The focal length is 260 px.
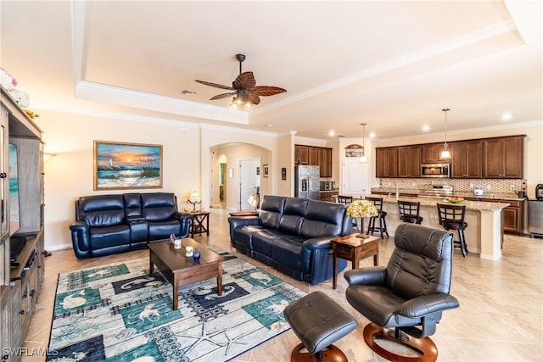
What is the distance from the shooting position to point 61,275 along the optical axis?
11.9 feet

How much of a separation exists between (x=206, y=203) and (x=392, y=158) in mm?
5913

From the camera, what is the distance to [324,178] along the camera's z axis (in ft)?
29.1

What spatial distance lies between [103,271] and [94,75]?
9.51 feet

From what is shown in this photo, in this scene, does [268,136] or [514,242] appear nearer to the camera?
[514,242]

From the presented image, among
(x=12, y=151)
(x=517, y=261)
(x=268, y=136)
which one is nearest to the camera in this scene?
(x=12, y=151)

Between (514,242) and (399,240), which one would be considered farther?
(514,242)

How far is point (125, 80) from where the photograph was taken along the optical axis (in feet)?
13.4

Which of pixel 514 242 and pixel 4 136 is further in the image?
pixel 514 242

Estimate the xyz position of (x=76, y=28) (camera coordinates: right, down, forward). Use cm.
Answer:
(-193, -151, 258)

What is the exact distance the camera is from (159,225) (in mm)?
4988

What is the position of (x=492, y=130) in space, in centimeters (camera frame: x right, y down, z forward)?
(558, -126, 658)

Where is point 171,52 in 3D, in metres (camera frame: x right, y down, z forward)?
(-1.24, -1.59, 3.23)

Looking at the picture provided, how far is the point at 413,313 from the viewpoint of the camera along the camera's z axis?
180cm

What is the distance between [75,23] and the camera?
253 centimetres

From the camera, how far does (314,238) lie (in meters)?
3.51

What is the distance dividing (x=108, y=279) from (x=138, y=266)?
0.50 m

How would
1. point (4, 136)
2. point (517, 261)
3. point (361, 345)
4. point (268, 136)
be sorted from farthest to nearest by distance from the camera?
1. point (268, 136)
2. point (517, 261)
3. point (361, 345)
4. point (4, 136)

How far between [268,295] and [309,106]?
128 inches

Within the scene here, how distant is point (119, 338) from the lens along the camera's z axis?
2268mm

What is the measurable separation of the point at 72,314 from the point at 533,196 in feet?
28.9

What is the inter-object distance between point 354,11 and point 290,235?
3069 mm

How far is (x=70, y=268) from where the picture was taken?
3.92 m
